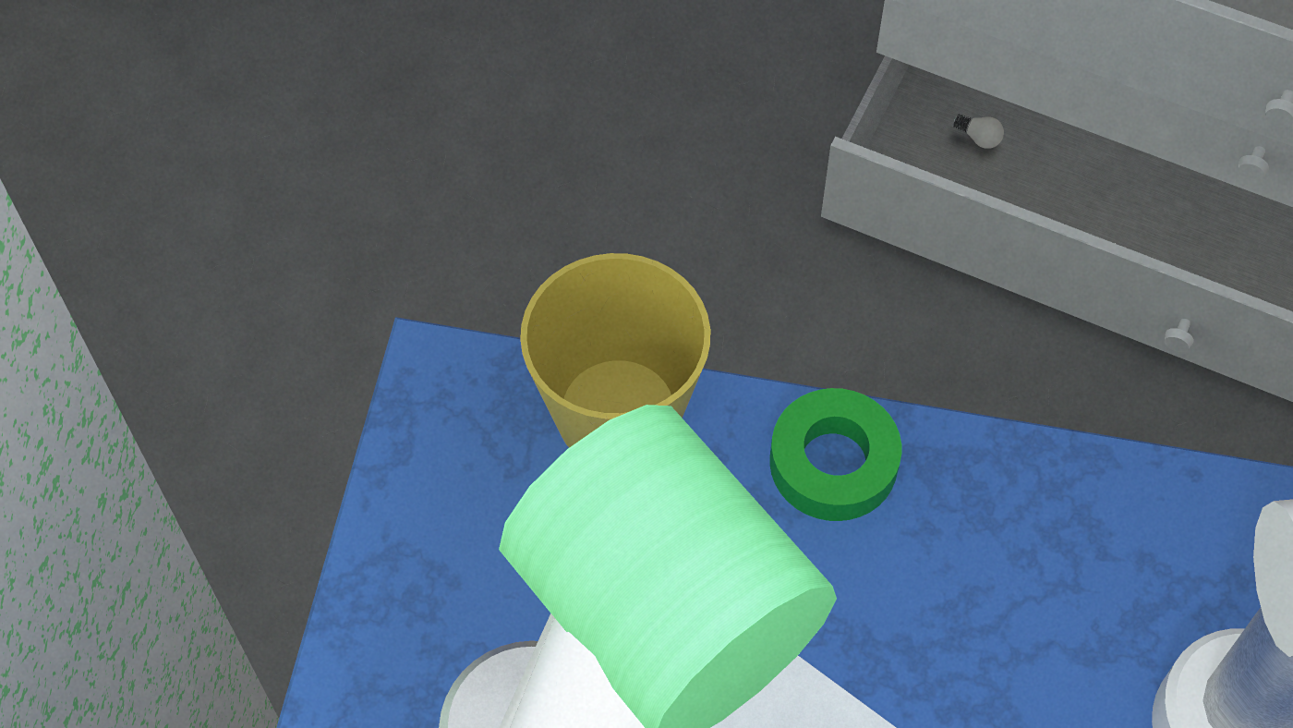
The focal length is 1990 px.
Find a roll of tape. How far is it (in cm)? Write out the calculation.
Location: (850, 423)
Edges: (822, 519), (848, 390)
Size in the image = √((848 − 822)² + (519 − 390)²) = 132 px
True size ≈ 6.7 cm
Depth = focal length × true size ÷ size in the image = 1990 × 6.7 ÷ 132 = 101.0 cm
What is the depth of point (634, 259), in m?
0.945
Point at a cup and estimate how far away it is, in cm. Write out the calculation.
Location: (613, 340)
Edges: (526, 366), (707, 318)
Size in the image = √((707 − 526)² + (366 − 318)²) = 187 px
True size ≈ 8.8 cm
Depth = focal length × true size ÷ size in the image = 1990 × 8.8 ÷ 187 = 93.6 cm
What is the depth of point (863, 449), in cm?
98.4
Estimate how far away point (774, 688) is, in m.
0.926
